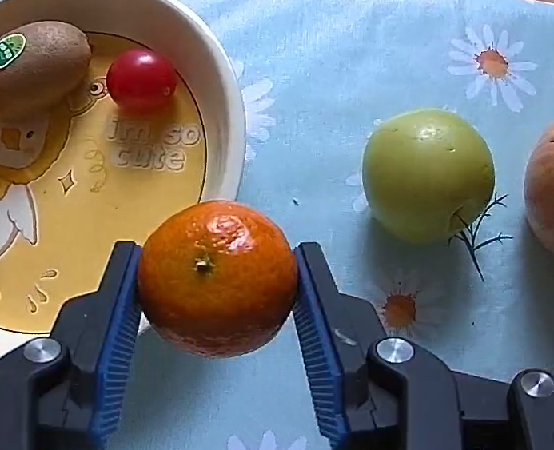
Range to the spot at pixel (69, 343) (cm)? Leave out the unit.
8.0

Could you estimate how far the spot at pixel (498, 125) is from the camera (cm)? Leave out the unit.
23.0

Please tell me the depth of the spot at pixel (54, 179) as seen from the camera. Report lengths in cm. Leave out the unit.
21.7

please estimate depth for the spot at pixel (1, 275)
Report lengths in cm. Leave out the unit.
20.3

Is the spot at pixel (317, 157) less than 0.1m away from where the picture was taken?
no

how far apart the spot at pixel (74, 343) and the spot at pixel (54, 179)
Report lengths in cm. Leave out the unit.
16.1

